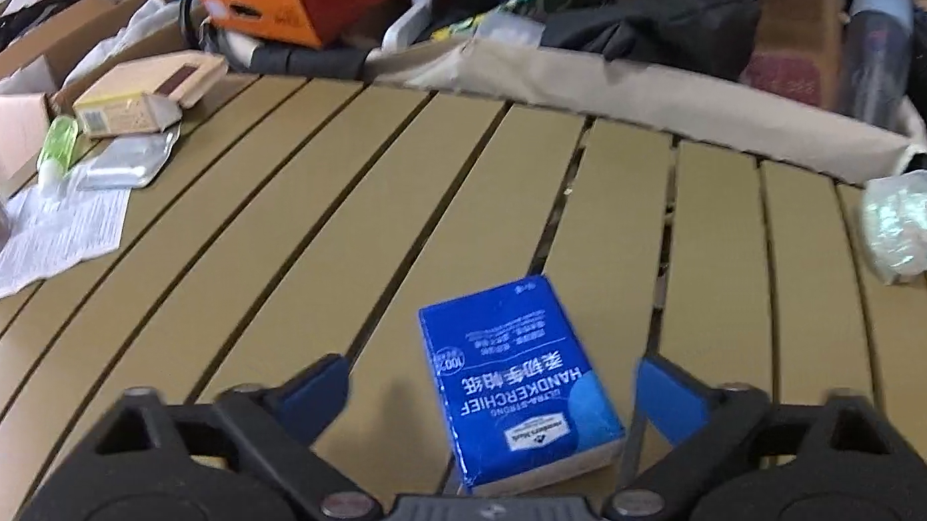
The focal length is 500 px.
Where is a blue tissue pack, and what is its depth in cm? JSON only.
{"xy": [532, 419], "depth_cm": 15.4}
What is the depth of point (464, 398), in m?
0.16
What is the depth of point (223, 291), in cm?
22.9
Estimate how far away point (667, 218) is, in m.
0.27
